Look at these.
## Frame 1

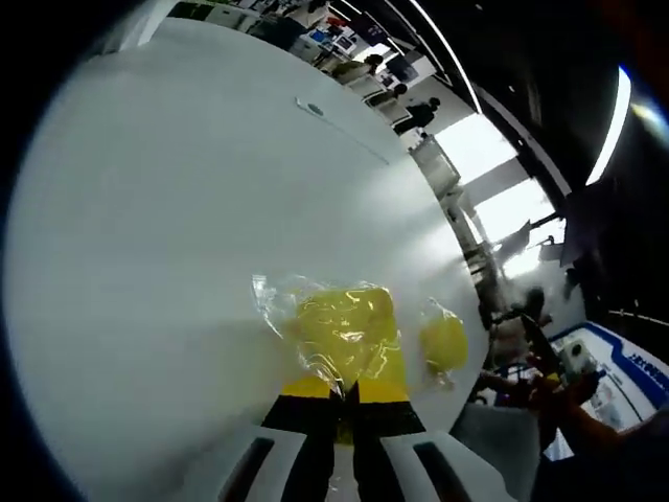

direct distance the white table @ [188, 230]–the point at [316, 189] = 142 mm
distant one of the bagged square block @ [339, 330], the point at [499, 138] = The point at [499, 138]
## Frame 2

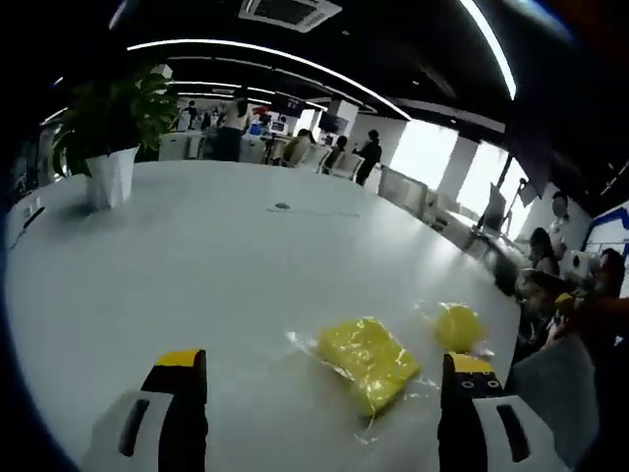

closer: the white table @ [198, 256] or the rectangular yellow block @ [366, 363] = The rectangular yellow block
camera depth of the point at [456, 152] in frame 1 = 3450 mm
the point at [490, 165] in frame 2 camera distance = 2526 mm
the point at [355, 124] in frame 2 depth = 4954 mm
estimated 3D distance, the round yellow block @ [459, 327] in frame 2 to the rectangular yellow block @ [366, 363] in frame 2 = 176 mm
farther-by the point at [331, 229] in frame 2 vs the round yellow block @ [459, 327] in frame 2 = 222 mm
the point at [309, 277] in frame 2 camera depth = 304 mm
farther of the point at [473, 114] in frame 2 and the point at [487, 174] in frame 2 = The point at [487, 174] in frame 2
